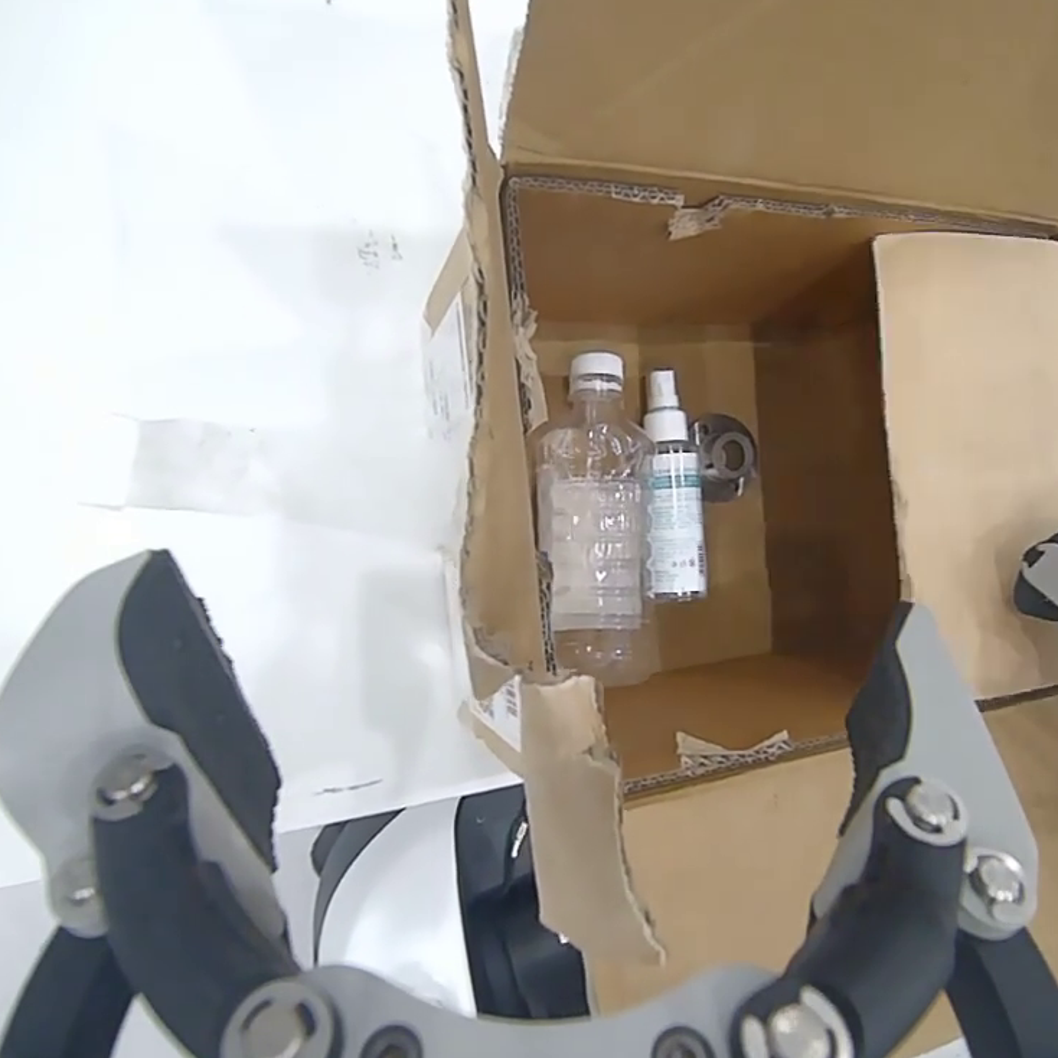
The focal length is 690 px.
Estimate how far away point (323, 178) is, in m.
0.37
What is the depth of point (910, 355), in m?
0.31
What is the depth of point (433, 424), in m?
0.39
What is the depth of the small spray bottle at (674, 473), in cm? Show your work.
True span: about 13.8 cm
Opposite edges: (672, 369), (677, 601)
Apparent span = sqrt((677 - 672)^2 + (601 - 369)^2) = 232 px
Depth = focal length * true span / apparent span = 690 * 13.8 / 232 = 41.0 cm
